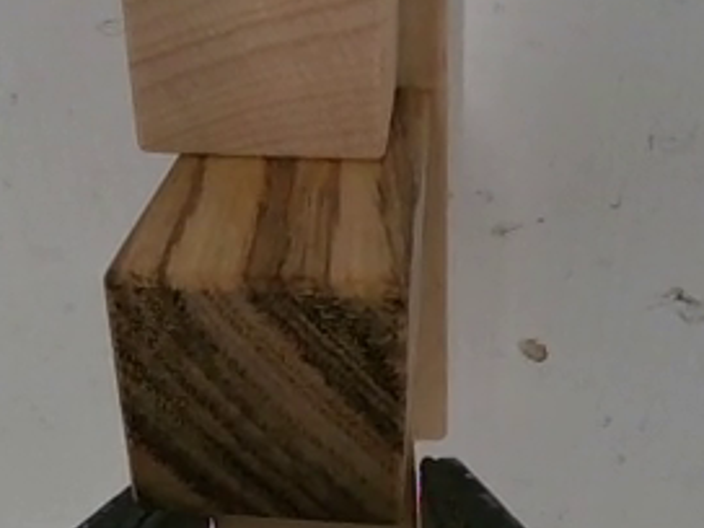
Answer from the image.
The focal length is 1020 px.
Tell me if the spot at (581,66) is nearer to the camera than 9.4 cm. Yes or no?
No.
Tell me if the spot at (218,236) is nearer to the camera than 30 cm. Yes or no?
Yes.
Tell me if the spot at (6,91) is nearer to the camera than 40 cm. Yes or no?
Yes.
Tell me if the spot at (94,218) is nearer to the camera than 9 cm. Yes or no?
No.
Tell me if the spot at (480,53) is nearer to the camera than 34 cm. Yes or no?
Yes.
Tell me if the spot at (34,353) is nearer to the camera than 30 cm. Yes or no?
Yes.
